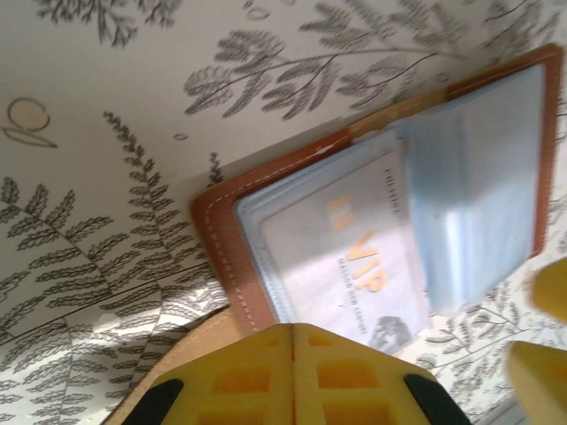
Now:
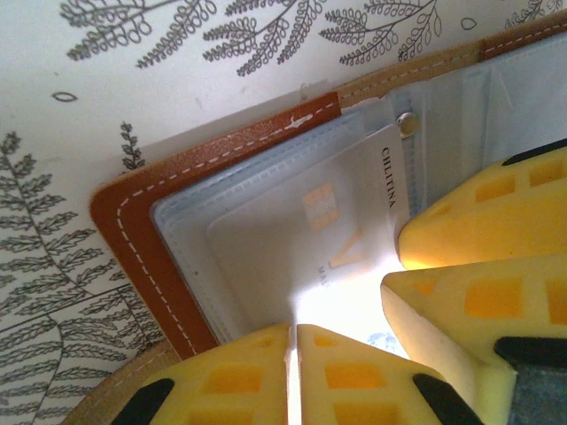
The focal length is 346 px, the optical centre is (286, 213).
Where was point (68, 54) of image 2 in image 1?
[185, 112]
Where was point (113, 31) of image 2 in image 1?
[210, 97]
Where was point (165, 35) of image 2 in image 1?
[239, 98]
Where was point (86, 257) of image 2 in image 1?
[182, 241]
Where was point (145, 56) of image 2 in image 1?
[227, 111]
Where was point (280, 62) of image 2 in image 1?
[310, 110]
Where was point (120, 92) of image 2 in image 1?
[211, 133]
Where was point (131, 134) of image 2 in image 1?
[216, 159]
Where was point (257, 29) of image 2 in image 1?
[295, 90]
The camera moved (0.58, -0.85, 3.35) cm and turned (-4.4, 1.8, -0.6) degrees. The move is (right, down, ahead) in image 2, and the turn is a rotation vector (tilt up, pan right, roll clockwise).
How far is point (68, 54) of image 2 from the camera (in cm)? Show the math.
In image 1: (185, 112)
Lens distortion: small
Without the rotation = (185, 112) rotated by (4.4, -1.8, 0.6) degrees = (172, 80)
Shift in x = 172 - 68 = 104 px
Pixels from centre = 172 - 286 = -114 px
Depth = (focal length * move right - pixels from centre * move ahead) / shift = (346 * 0.58 - (-114) * 3.35) / 104 = (200.68 - (-381.9)) / 104 = 582.58 / 104 = 5.6 cm
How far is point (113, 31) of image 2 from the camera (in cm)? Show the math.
In image 1: (210, 97)
Lens distortion: small
Without the rotation = (210, 97) rotated by (4.4, -1.8, 0.6) degrees = (197, 65)
Shift in x = 197 - 113 = 84 px
Pixels from centre = 197 - 286 = -89 px
Depth = (focal length * move right - pixels from centre * move ahead) / shift = (346 * 0.58 - (-89) * 3.35) / 84 = (200.68 - (-298.15)) / 84 = 498.83 / 84 = 5.9 cm
